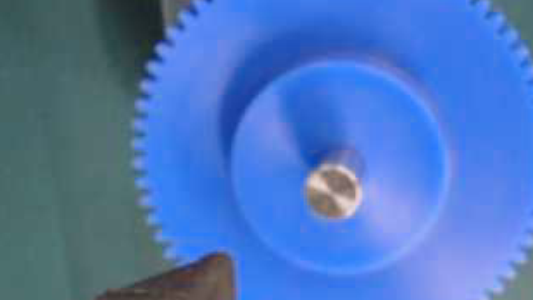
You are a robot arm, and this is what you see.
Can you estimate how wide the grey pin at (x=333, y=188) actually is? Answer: 1.2 centimetres
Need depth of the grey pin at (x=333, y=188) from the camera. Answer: 24.1 centimetres
